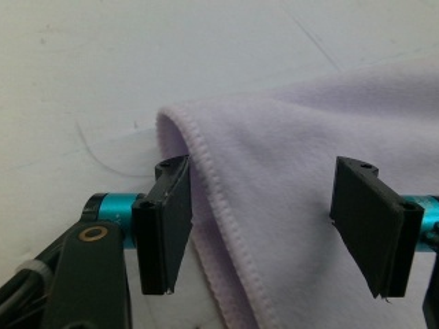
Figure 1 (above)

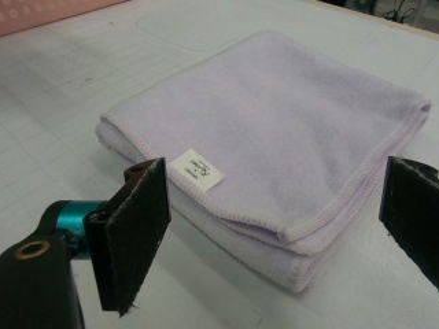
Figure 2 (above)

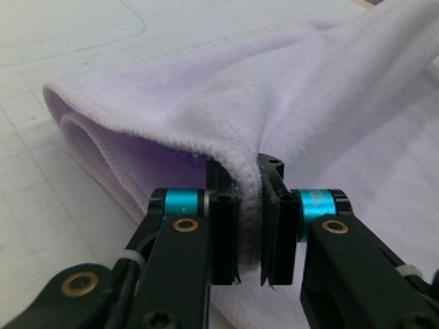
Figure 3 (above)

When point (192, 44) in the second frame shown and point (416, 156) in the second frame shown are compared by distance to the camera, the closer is point (416, 156) in the second frame shown.
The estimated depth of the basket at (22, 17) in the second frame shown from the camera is 40.0cm.
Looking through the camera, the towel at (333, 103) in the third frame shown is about 18.1cm away.
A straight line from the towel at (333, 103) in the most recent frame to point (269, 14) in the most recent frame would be 21.5cm long.
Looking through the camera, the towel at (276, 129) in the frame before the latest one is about 20.7cm away.
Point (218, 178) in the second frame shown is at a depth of 17.6cm.
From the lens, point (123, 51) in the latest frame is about 23.7cm away.
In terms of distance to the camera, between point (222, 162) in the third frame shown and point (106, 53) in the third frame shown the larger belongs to point (106, 53) in the third frame shown.
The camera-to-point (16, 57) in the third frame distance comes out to 20.6cm.
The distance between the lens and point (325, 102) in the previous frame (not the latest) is 22.3cm.
